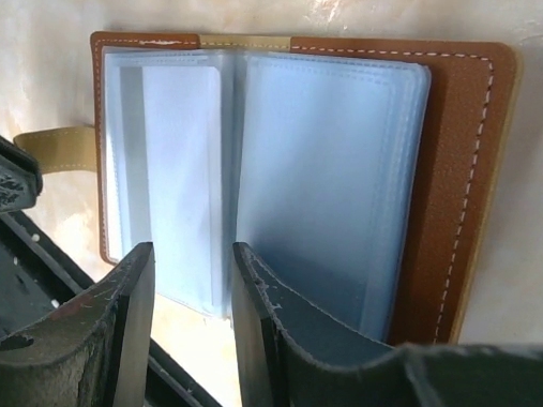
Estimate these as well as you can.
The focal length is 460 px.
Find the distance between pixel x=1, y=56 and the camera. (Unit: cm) 23.1 centimetres or so.
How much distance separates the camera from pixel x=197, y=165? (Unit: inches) The camera is 6.3 inches from pixel x=197, y=165.
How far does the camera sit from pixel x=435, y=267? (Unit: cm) Estimated at 13.1 centimetres.
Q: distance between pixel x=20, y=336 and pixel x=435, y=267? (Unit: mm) That's roughly 103 millimetres.
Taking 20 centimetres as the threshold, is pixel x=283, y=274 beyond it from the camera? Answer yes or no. No
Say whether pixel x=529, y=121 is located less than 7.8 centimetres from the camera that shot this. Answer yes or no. No
